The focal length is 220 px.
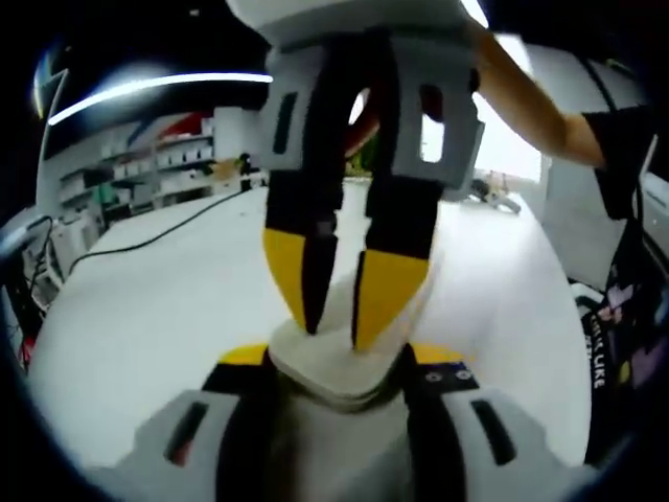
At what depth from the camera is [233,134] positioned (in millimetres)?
4033

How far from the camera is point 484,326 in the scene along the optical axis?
126 millimetres

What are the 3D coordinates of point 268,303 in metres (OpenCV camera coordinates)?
(-0.056, 0.043, 0.160)

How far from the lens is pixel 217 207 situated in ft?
1.901

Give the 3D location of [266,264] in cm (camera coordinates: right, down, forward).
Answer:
(-8.0, 1.7, 22.7)

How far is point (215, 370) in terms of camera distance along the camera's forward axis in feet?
0.230

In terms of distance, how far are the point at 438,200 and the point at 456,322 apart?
0.365ft

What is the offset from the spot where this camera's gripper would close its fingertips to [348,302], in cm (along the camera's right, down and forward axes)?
(0.7, -1.8, 0.4)

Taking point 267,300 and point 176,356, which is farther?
point 267,300

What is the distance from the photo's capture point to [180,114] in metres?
3.057

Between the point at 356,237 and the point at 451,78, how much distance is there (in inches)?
10.27

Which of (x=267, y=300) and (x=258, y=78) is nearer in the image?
(x=267, y=300)

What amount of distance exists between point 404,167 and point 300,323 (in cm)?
8.0

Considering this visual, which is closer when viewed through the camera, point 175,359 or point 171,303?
point 175,359

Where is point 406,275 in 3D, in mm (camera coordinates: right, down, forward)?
(22, 9, 70)

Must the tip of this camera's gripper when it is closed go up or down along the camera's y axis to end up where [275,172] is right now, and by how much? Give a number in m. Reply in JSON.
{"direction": "up", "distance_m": 0.082}

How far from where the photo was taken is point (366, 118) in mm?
101

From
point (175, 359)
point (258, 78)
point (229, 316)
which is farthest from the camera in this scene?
point (258, 78)

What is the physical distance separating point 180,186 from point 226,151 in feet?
7.558

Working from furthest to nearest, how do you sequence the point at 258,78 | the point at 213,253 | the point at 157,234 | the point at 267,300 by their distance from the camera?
the point at 258,78 → the point at 157,234 → the point at 213,253 → the point at 267,300

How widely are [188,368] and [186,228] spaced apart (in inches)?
15.31

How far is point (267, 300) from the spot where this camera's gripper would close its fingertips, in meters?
0.070

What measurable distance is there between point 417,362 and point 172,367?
137 mm

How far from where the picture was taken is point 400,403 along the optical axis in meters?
0.083

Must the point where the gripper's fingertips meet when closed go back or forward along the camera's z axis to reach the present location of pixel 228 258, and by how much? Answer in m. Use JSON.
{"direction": "forward", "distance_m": 0.114}

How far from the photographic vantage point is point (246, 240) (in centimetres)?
30.1

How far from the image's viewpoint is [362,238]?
30.4cm
